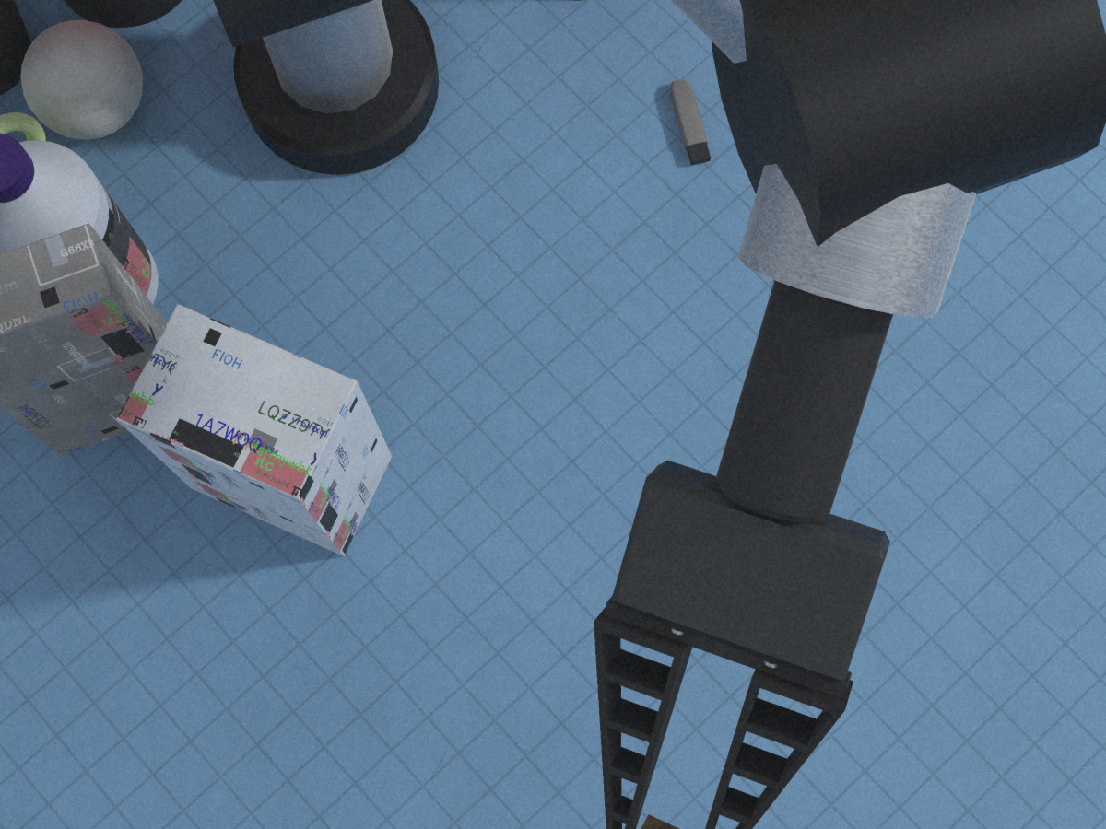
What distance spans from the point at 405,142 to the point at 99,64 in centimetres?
17.4

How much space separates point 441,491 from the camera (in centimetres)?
89.4

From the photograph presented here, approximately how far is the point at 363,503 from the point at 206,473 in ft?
0.35

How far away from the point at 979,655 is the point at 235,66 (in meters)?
0.53

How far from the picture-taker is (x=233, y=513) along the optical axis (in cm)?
89.2

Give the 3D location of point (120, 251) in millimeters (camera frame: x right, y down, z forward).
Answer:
(-227, -86, 852)

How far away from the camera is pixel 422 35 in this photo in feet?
3.04

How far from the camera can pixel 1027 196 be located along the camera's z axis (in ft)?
3.07

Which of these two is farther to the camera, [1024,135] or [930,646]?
[930,646]

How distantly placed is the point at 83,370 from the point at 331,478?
13.5 cm

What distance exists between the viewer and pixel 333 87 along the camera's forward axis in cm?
88.6

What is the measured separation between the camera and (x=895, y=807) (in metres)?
0.85

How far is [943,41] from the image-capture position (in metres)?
0.47

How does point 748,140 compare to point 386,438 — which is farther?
point 386,438

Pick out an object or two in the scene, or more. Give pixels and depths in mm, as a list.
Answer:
- ball [81, 79]: 891 mm
- box [71, 338]: 753 mm

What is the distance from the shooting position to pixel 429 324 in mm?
919

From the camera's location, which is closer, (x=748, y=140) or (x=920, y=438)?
(x=748, y=140)

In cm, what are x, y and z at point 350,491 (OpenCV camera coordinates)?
(-10.4, 4.0, 83.4)
